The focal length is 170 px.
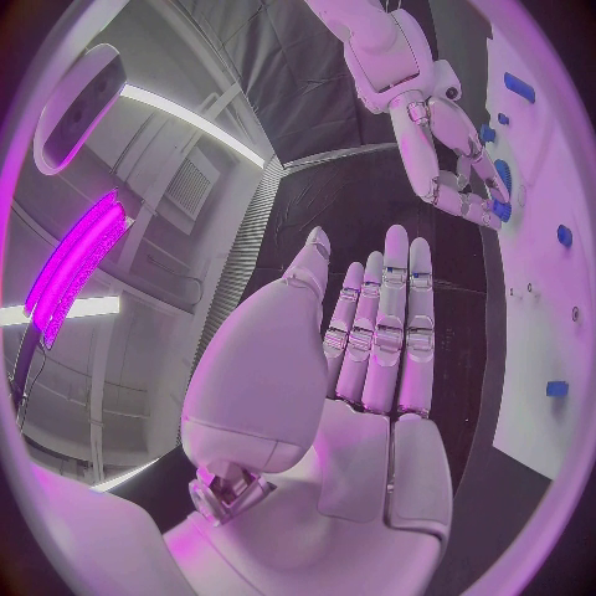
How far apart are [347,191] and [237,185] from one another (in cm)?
154.9

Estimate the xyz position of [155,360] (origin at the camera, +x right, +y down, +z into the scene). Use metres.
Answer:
(-1.517, 0.495, 1.330)

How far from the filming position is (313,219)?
3.414 ft

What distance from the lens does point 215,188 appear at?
5.735 feet

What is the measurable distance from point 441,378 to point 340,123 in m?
1.343

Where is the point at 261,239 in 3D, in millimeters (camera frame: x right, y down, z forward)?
(-319, -409, 1305)

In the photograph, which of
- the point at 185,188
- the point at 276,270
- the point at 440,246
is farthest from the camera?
the point at 185,188

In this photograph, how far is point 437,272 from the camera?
1.870ft

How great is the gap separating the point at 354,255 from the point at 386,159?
2.130 ft

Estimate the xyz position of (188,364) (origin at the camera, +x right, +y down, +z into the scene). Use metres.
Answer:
(-1.114, 0.497, 1.399)

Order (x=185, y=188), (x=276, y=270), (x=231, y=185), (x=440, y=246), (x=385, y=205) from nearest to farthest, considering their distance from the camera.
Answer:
(x=440, y=246), (x=385, y=205), (x=276, y=270), (x=185, y=188), (x=231, y=185)

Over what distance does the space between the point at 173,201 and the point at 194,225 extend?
1.100 feet

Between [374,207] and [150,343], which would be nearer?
[374,207]

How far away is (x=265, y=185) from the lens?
157.9cm

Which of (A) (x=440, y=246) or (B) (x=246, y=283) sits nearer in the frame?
(A) (x=440, y=246)

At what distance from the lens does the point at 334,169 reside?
42.63 inches

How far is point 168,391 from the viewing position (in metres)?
1.370

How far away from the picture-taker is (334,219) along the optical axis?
3.111ft

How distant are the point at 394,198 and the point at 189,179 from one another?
1972mm

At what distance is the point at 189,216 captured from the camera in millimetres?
1566

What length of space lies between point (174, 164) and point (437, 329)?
2166 millimetres

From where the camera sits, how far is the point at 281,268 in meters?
1.057
